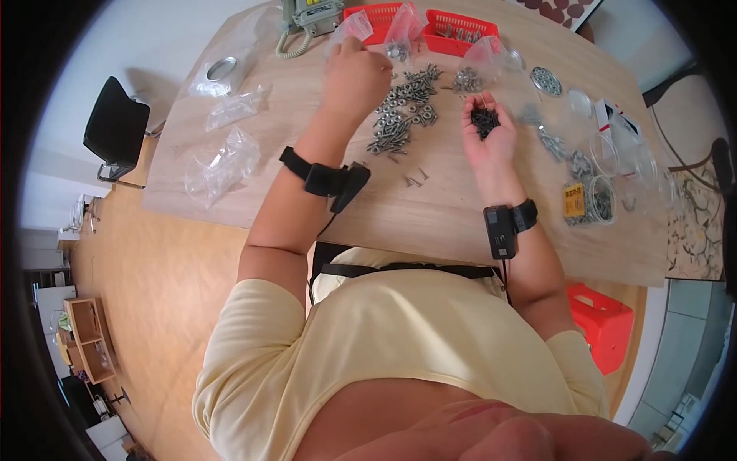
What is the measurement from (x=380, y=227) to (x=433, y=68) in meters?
0.33

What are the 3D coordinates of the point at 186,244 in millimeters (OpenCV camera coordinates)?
(-1372, 14, 1213)

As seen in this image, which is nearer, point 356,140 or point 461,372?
point 461,372

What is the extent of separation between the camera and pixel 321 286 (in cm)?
48.4

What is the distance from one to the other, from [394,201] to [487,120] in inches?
7.62

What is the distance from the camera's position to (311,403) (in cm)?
13.8

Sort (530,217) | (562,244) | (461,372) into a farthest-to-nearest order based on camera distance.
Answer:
1. (562,244)
2. (530,217)
3. (461,372)

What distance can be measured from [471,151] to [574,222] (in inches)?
9.49

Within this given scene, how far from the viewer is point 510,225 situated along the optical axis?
266 mm

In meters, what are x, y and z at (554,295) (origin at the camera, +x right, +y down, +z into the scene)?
(0.243, 0.075, 0.265)

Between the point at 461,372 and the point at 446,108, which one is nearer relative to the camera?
the point at 461,372

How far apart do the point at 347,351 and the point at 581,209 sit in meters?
0.40

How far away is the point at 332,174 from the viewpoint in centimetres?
26.3

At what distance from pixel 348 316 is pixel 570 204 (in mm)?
403

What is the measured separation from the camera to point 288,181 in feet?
0.82

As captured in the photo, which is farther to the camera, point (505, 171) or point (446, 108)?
point (446, 108)

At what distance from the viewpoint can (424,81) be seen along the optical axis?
0.36 meters

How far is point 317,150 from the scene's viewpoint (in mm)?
238

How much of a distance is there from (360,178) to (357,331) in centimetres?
18.6

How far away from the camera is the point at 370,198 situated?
36.8 cm

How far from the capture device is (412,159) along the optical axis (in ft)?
1.19

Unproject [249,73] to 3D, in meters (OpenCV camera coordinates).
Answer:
(-0.330, -0.417, 0.397)

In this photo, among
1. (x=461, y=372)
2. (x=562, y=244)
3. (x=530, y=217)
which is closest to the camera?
(x=461, y=372)
